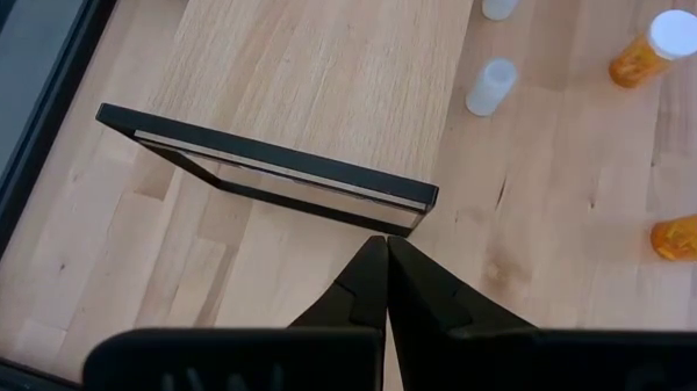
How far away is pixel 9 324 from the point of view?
37.1cm

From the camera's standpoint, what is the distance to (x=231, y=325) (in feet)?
1.181

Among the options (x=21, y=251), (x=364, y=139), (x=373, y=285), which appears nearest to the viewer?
(x=373, y=285)

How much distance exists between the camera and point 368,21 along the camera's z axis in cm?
25.5

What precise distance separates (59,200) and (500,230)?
0.456m

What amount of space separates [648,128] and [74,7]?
64.0 centimetres

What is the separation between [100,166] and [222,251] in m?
0.167

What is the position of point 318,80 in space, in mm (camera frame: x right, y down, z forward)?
(-19, -76, 248)

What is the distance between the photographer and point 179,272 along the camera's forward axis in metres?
0.373

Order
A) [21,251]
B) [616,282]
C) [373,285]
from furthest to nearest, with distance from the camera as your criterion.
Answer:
[21,251] > [616,282] > [373,285]

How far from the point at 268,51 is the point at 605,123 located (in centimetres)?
34.4

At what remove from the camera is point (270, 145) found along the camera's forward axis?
0.210 metres

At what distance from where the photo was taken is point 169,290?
1.213 feet

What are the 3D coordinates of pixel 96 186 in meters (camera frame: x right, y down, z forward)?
(-0.267, -0.010, 0.396)

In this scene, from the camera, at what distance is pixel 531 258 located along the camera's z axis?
1.176 ft

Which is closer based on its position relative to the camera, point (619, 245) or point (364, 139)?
point (364, 139)

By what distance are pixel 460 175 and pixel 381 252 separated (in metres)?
0.306

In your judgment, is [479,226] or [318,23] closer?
[318,23]

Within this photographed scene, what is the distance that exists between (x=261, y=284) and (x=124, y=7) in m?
0.366

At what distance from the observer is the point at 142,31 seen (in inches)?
17.00

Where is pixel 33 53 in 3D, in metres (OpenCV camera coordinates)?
(-0.358, -0.161, 0.423)

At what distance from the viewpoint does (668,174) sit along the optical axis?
0.368 m

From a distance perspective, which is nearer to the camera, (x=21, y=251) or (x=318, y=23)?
(x=318, y=23)
